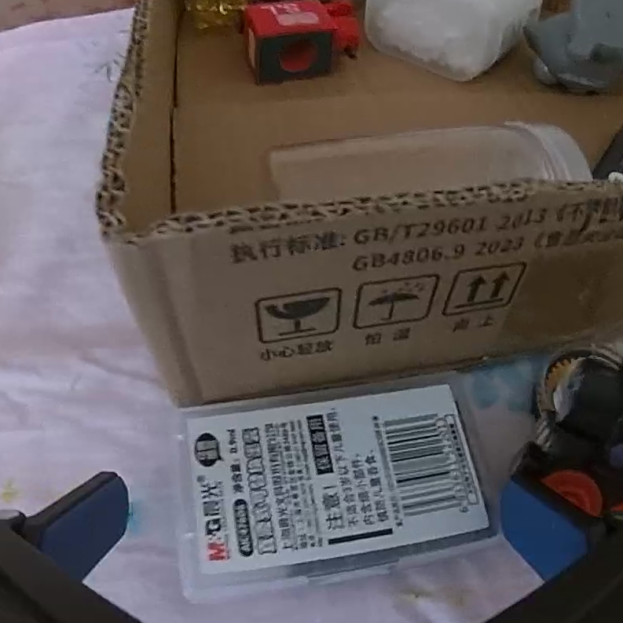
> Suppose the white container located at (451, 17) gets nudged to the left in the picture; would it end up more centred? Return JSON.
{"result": "yes"}
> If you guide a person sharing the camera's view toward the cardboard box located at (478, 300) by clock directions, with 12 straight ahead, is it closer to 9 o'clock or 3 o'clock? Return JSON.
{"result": "3 o'clock"}
